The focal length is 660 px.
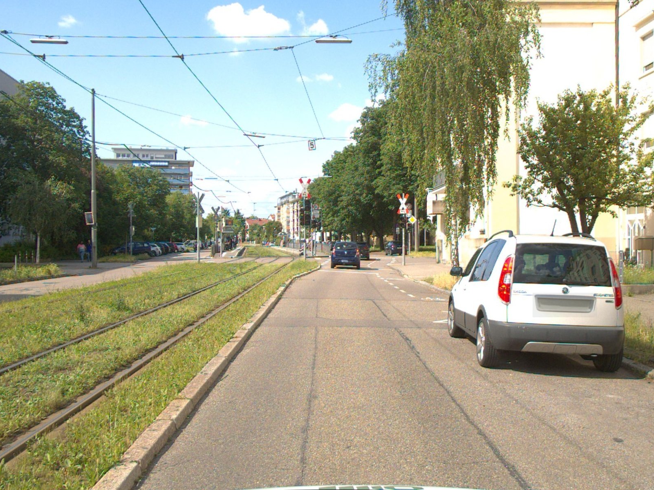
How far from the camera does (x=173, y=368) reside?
770cm

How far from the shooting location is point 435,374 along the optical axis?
25.4 feet

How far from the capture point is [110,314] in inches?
530

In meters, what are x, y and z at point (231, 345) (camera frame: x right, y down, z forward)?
(-1.31, 1.32, 9.09)

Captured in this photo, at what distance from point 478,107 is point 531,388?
16.0 metres

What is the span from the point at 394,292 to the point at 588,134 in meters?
9.47

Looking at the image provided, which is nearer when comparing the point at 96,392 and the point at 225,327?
the point at 96,392

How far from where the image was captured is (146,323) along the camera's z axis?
11978 mm

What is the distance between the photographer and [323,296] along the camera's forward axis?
18.5m

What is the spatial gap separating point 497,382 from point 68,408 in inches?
176

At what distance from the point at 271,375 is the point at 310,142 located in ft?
73.6

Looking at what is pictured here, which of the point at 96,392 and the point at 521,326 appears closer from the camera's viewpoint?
the point at 96,392

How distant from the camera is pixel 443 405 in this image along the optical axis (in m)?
6.21

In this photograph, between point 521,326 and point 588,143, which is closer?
point 521,326

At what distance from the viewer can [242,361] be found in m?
8.31

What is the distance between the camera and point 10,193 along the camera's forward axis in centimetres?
4991

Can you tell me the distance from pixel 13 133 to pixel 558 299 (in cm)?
5100

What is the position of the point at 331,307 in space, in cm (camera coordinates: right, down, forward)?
(10, 138, 1535)

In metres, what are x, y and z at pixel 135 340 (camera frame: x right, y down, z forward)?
(-2.82, 1.35, 9.80)

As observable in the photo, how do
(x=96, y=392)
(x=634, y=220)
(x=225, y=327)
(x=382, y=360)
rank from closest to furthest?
(x=96, y=392) → (x=382, y=360) → (x=225, y=327) → (x=634, y=220)

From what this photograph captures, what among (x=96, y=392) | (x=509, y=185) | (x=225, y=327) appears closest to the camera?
(x=96, y=392)

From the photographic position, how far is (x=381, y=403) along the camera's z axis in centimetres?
637

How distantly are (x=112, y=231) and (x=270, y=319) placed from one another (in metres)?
53.8
